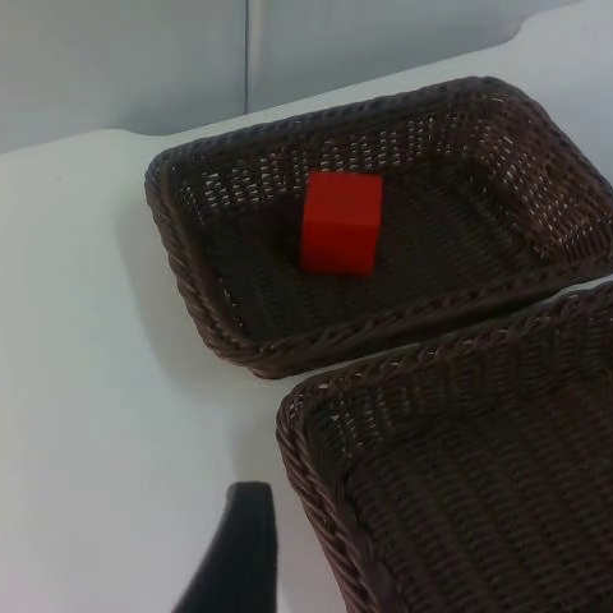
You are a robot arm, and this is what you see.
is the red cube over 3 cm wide Yep
